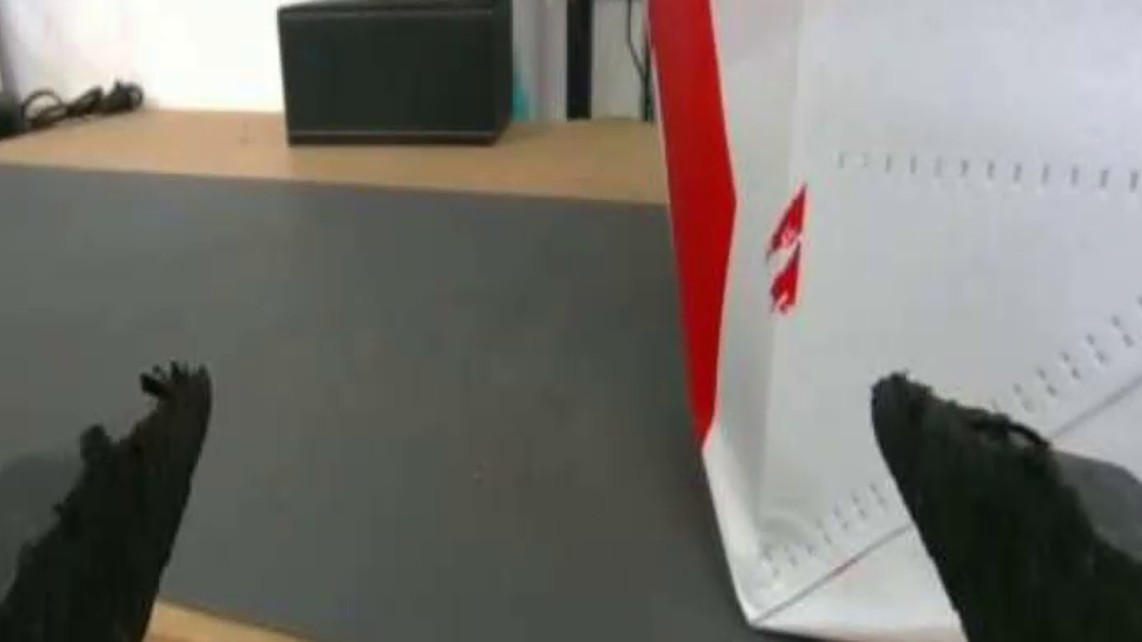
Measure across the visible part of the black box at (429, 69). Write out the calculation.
Real size ≈ 21.3 cm
Opposite edges: (283, 72), (512, 68)
Size in the image = √((512 - 283)² + (72 - 68)²) = 229 px
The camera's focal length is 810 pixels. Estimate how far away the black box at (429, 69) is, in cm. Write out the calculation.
Distance from the camera = focal length · real size / size in the image = 810 · 21.3 / 229 = 75.3 cm
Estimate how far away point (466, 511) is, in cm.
31.0
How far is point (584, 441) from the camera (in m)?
0.345
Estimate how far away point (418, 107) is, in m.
0.741
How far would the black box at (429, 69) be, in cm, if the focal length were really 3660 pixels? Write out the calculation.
Distance from the camera = focal length · real size / size in the image = 3660 · 21.3 / 229 = 340.4 cm
